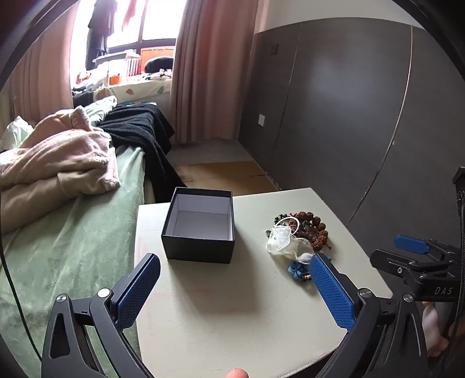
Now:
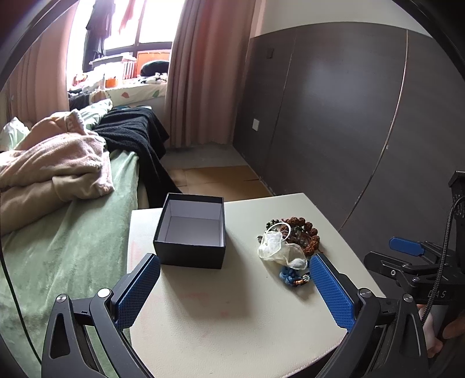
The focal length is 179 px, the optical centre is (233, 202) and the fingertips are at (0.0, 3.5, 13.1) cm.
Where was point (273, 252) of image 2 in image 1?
[282, 246]
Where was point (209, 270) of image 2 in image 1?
[218, 265]
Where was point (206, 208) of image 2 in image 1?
[214, 203]
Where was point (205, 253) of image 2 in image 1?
[214, 247]
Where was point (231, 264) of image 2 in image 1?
[240, 258]
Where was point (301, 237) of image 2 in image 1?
[309, 231]
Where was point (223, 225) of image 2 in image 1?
[232, 219]
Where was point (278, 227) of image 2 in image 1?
[287, 221]
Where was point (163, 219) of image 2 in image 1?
[171, 213]
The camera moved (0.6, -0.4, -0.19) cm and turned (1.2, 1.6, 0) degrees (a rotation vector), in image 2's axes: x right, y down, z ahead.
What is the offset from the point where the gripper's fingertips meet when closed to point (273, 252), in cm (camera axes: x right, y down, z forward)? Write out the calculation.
In image 1: (282, 246)
Lens distortion: small
Without the rotation = (282, 246) rotated by (-1.2, -1.6, 0) degrees = (277, 250)
Parallax in x = 277 - 273 = 4 px, too small to triangulate
Estimated depth ~ 28.0 cm
Right of the camera ~ 6.5 cm
Down from the camera ~ 8.1 cm
From the fingertips = (right, down, depth) - fingertips = (6.5, 8.1, 28.0) - (0.0, 3.5, 13.1) = (6.5, 4.6, 14.9) cm
Is that point where the fingertips would close? no
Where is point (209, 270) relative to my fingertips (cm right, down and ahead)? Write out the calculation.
In image 1: (218, 265)
Lens distortion: small
Without the rotation = (218, 265) rotated by (-1.2, -1.6, 0) degrees = (213, 269)
Parallax in x = 213 - 209 = 4 px, too small to triangulate
Estimated depth ~ 26.9 cm
Right of the camera ~ -3.8 cm
Down from the camera ~ 10.9 cm
From the fingertips = (right, down, depth) - fingertips = (-3.8, 10.9, 26.9) - (0.0, 3.5, 13.1) = (-3.8, 7.4, 13.8) cm
Is that point where the fingertips would close? no
